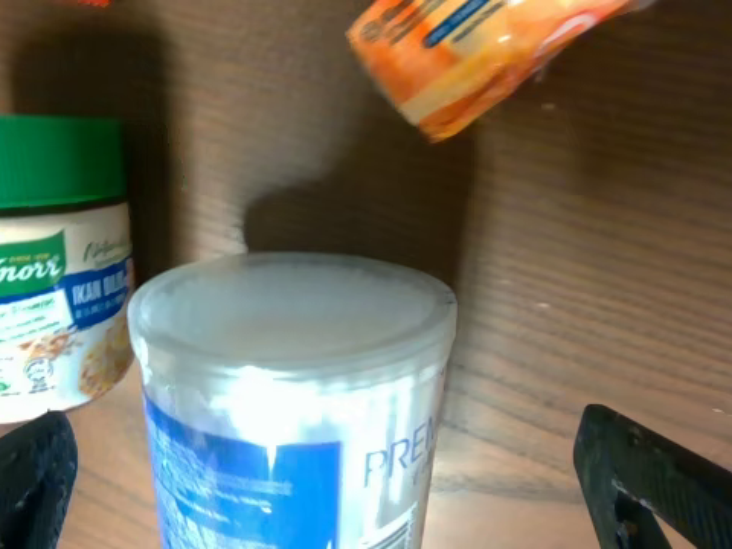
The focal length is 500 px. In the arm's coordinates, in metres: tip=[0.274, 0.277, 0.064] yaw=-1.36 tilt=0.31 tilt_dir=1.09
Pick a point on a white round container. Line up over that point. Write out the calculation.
White round container: pixel (293, 342)
Going straight down, the gripper lands at: (316, 454)
Offset right in the picture ≈ -0.006 m
Offset up in the picture ≈ 0.019 m
Picture right, in the arm's axes = (cos(yaw), sin(yaw)) = (cos(-1.36), sin(-1.36)) = (0.209, -0.978)
Picture up, in the arm's axes = (-sin(yaw), cos(yaw)) = (0.978, 0.209)
Move = offset right · picture right + offset up · picture up = -0.006 · (0.209, -0.978) + 0.019 · (0.978, 0.209) = (0.017, 0.010) m
Goal = tip + move = (0.274, 0.277) + (0.017, 0.010) = (0.291, 0.287) m
Distance to move = √(0.017² + 0.010²) = 0.01972 m
Lined up before the move (within 0.02 m)? 0.01972 < 0.02, so yes
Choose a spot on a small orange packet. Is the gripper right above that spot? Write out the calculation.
Small orange packet: pixel (449, 52)
Going straight down, the gripper lands at: (316, 454)
Offset right in the picture ≈ 0.020 m
Offset up in the picture ≈ 0.074 m
Picture right, in the arm's axes = (cos(yaw), sin(yaw)) = (cos(-1.36), sin(-1.36)) = (0.209, -0.978)
Picture up, in the arm's axes = (-sin(yaw), cos(yaw)) = (0.978, 0.209)
Move = offset right · picture right + offset up · picture up = 0.020 · (0.209, -0.978) + 0.074 · (0.978, 0.209) = (0.077, -0.004) m
Goal = tip + move = (0.274, 0.277) + (0.077, -0.004) = (0.351, 0.273) m
Distance to move = √(0.077² + (-0.004)²) = 0.077 m
Lined up (within 0.02 m)? 0.077 ≥ 0.02, so no
